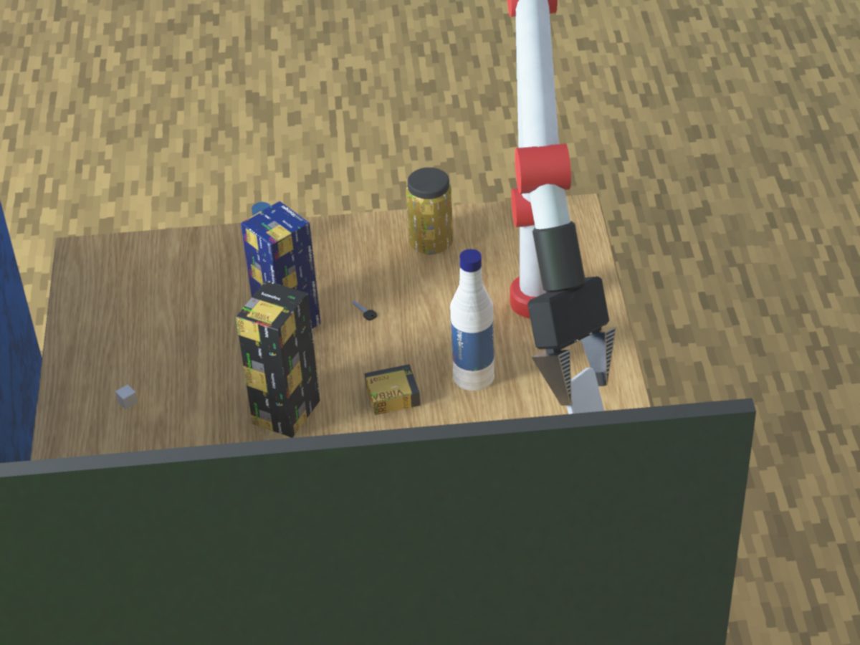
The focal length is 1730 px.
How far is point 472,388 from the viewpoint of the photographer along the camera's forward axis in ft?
8.168

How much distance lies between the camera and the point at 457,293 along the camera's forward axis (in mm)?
2398

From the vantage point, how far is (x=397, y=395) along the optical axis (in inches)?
96.56

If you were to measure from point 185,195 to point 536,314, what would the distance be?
219.9 centimetres

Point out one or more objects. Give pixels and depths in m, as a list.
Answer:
- key (366, 312): 2.617 m

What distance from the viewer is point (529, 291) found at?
2.578 meters

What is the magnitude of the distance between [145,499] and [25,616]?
24.2cm

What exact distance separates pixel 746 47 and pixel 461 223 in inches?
78.16

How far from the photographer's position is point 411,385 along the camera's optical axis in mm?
2465

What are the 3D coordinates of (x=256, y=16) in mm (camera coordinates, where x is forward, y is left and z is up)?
(4705, 472, 835)

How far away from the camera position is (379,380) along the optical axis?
2.475 meters

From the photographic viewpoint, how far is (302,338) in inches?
93.40

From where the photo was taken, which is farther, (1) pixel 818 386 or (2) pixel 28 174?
(2) pixel 28 174

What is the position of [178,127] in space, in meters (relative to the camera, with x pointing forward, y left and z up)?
(4.346, 0.634, 0.491)

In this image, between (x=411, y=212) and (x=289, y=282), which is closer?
(x=289, y=282)

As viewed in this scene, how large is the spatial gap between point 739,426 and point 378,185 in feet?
7.829

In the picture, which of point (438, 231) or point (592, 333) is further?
point (438, 231)

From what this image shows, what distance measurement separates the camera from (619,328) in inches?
101.43
